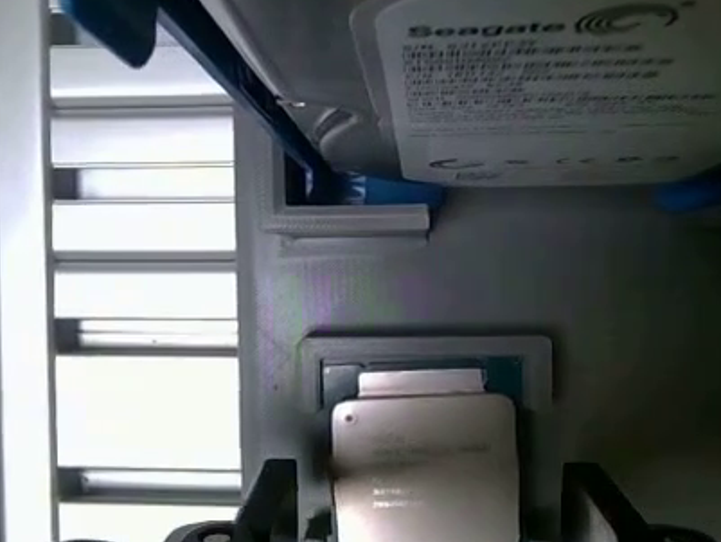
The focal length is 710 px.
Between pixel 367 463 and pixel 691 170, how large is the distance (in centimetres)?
9.2

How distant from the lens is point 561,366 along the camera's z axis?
6.69 inches

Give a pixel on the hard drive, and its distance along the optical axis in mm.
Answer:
[644, 60], 68 mm

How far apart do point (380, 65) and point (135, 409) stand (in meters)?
0.144

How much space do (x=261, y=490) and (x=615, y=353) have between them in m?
0.091

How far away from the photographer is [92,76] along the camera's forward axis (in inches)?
7.25

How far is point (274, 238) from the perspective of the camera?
0.573 feet

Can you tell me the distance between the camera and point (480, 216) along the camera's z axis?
0.171 metres

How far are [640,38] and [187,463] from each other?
15.9 cm

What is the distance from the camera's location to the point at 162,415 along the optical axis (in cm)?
18.6

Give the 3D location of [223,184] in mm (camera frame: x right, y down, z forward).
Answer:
(-35, -22, 183)

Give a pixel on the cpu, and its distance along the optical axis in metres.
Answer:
(425, 474), 0.158 metres

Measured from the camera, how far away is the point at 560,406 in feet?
0.559

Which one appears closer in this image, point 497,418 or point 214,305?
point 497,418

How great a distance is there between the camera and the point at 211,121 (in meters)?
0.181

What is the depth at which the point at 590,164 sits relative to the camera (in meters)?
0.129

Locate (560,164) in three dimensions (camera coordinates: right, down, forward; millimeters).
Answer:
(36, -19, 128)

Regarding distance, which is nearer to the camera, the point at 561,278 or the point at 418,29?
the point at 418,29

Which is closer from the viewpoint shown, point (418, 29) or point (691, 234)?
point (418, 29)
